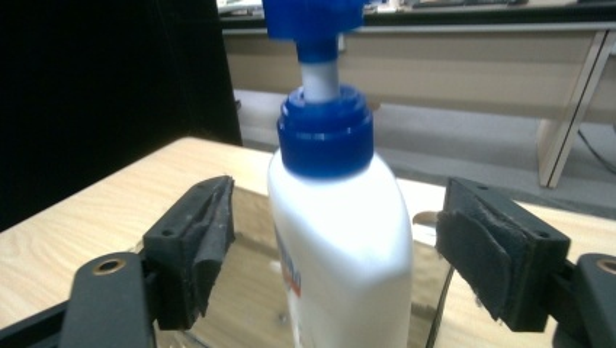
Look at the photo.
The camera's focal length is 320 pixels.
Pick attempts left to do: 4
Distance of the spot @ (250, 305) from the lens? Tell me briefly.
Around 12.5 inches.
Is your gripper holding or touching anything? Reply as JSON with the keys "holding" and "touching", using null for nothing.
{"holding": null, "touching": null}
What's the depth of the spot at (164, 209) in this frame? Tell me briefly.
That's 18.7 inches.
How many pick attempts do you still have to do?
There are 4 pick attempts left to do.
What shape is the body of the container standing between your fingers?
Roughly cylindrical, with rounded shoulders
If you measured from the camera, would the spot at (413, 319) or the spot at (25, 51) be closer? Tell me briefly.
That would be the spot at (413, 319).
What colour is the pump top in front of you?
Blue
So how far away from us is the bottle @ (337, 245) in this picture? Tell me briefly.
Somewhere near 4.1 inches.
